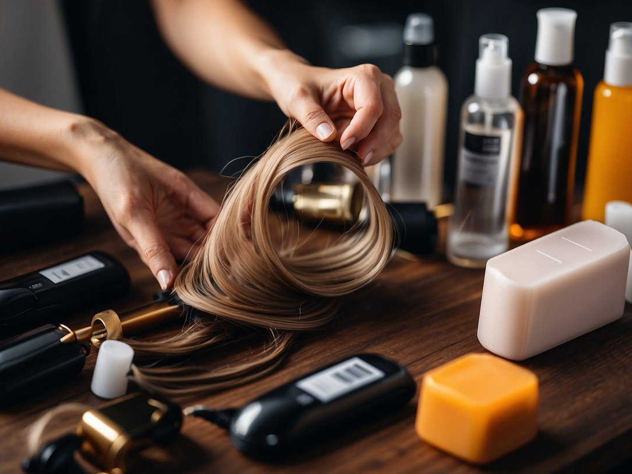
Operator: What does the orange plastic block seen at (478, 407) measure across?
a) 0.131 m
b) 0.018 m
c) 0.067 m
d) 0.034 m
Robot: c) 0.067 m
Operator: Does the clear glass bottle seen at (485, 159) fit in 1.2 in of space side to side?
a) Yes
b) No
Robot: b) No
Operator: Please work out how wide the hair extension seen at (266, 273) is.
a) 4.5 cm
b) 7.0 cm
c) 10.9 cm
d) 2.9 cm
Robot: c) 10.9 cm
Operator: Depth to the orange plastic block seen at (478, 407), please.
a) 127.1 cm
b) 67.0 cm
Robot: b) 67.0 cm
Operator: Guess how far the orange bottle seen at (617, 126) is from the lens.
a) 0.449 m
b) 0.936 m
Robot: b) 0.936 m
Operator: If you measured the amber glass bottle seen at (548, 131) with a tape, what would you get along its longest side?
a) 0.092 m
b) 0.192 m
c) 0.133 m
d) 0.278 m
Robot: b) 0.192 m
